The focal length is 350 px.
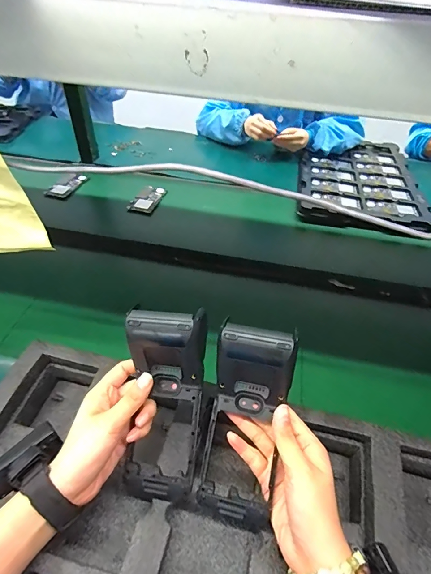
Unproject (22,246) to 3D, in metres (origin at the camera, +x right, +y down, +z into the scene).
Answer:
(-0.209, -0.043, 0.381)

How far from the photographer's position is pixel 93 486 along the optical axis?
1.091ft

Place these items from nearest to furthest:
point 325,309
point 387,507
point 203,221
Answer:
1. point 387,507
2. point 325,309
3. point 203,221

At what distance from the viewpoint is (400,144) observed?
4.004 ft

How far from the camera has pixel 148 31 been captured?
213 mm

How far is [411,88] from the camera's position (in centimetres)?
20.2

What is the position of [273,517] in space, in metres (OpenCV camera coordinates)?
(0.054, 0.213, 0.324)

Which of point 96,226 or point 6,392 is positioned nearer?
point 6,392

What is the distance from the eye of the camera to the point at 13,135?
1.169 meters

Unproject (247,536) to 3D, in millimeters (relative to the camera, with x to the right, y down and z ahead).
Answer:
(33, 259, 366)

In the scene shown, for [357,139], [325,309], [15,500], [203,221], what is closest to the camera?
[15,500]

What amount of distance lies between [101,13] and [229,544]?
0.461 metres

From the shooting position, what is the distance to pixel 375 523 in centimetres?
35.4

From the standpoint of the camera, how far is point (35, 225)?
1.204 ft

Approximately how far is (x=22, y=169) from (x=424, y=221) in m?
0.991

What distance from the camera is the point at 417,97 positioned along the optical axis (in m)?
0.205

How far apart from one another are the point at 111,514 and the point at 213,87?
41.5cm

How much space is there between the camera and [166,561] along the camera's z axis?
35.2 cm

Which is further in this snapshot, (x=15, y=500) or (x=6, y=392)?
(x=6, y=392)

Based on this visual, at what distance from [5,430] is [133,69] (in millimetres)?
423

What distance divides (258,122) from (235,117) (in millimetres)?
102

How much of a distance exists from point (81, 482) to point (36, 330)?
39.7 centimetres
